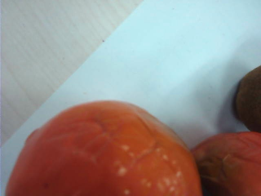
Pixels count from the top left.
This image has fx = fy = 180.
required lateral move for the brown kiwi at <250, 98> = Right
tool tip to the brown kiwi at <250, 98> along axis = 5.4 centimeters
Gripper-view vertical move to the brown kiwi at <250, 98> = Up
